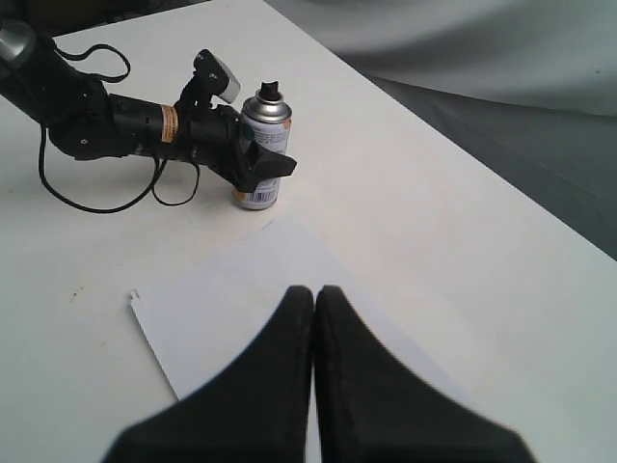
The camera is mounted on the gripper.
**Question:** How far is it, along the gripper's heading, from the fingertips to the paper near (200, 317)? Use a full sentence.
**Answer:** Moving straight along its axis, the tool tip reaches the level of the paper after 33.6 cm.

**Question:** Along the approach vector, what's the offset from the TCP to the spray can? Use a full sentence.
**Answer:** Only counting the approach direction, the spray can is forward of the fingertip plane by 42.8 cm.

**Question:** In this picture, the paper is left of the gripper or right? Use a full sentence.
**Answer:** From the hand's current position, the paper is to the left.

